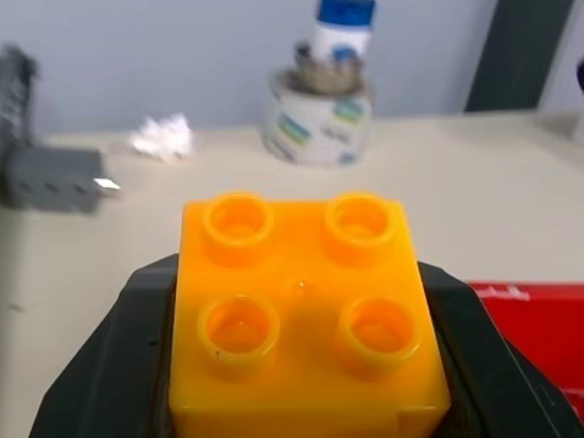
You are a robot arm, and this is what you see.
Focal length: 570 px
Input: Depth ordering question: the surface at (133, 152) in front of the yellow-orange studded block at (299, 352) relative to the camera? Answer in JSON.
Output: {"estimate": false}
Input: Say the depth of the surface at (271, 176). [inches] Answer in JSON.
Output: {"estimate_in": 18.6}
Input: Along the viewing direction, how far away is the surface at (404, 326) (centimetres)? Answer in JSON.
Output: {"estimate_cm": 6.8}
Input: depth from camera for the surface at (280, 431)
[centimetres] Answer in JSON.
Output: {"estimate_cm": 6.7}
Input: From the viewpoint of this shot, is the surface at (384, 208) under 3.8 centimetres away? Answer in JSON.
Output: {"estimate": false}
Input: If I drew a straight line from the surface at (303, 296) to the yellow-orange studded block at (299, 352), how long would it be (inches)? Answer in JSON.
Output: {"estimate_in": 0.3}
